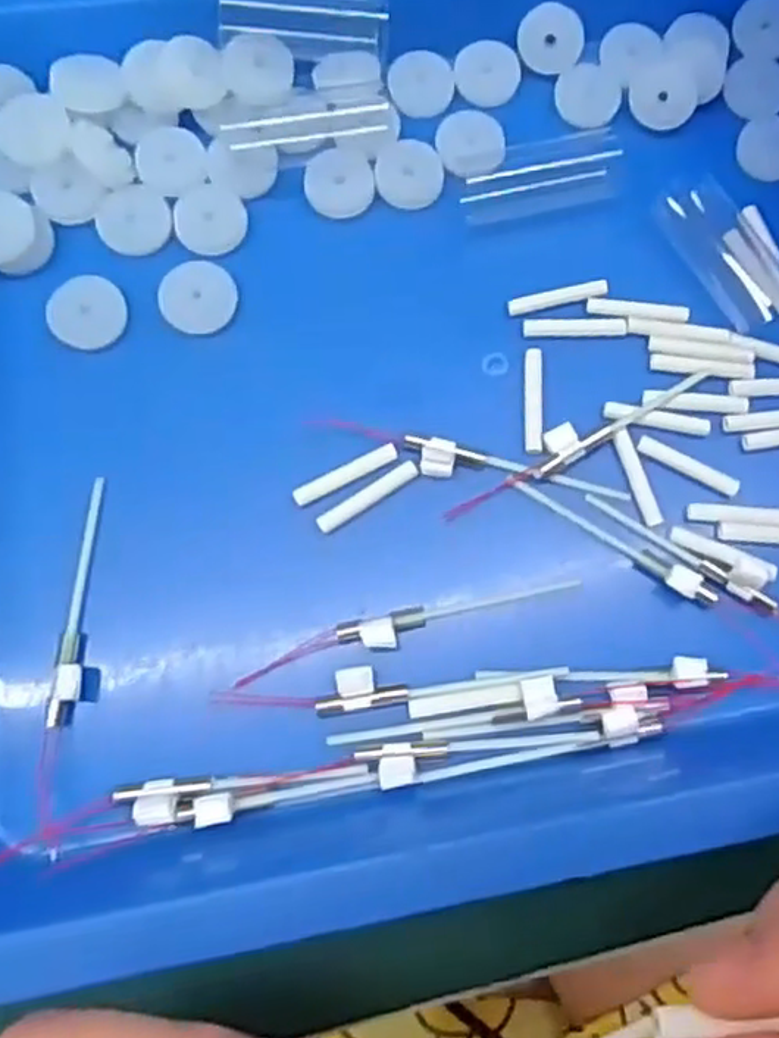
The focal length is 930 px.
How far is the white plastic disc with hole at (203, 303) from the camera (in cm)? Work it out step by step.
Edges: (157, 297), (239, 297)
Physical span ≈ 2.4 cm
Span in pixels = 239 − 157 = 82 px
Depth = focal length × physical span / span in pixels = 930 × 2.4 / 82 = 27.2 cm
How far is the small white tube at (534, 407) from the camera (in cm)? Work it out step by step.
Edges: (533, 347), (533, 455)
Physical span ≈ 3.1 cm
Span in pixels = 455 − 347 = 108 px
Depth = focal length × physical span / span in pixels = 930 × 3.1 / 108 = 26.7 cm
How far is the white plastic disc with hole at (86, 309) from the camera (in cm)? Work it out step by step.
Edges: (44, 313), (128, 313)
Physical span ≈ 2.4 cm
Span in pixels = 128 − 44 = 84 px
Depth = focal length × physical span / span in pixels = 930 × 2.4 / 84 = 26.6 cm
